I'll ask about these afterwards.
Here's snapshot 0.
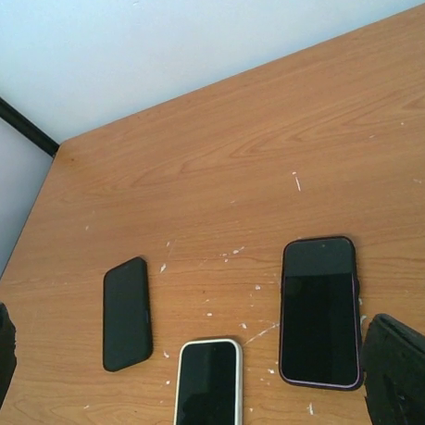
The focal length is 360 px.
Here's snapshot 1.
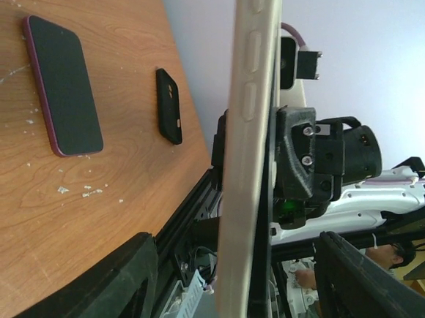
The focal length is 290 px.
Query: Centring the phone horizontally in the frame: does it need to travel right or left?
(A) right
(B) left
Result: A
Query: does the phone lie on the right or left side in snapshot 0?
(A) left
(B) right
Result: B
